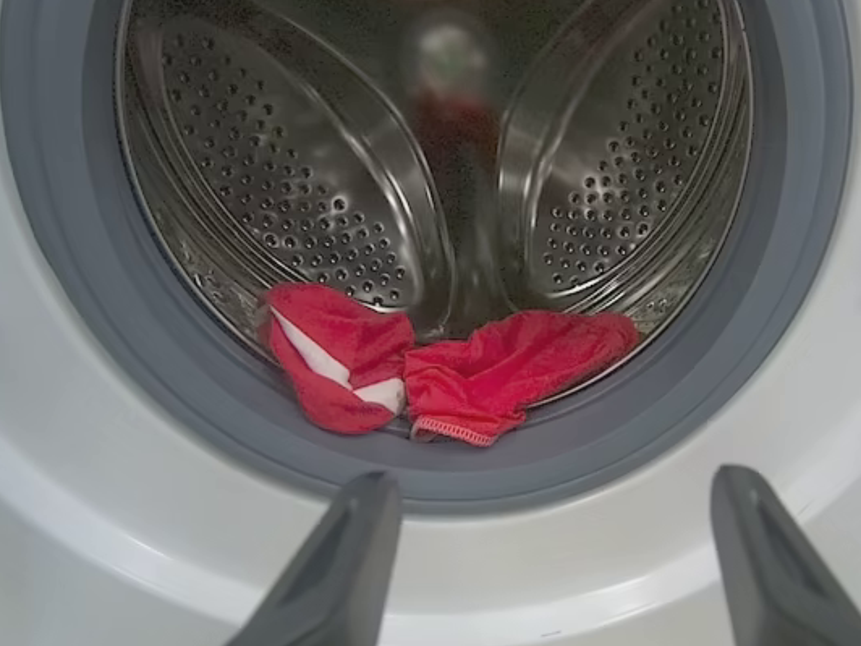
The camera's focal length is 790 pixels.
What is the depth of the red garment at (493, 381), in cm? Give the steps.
Actual span ≈ 13.5 cm
Opposite edges: (412, 410), (637, 331)
Apparent span = sqrt((637 - 412)^2 + (410 - 331)^2) = 238 px
Distance = focal length * actual span / apparent span = 790 * 13.5 / 238 = 44.8 cm
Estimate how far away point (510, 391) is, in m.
0.43
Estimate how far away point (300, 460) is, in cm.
37.8
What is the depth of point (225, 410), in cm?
36.0
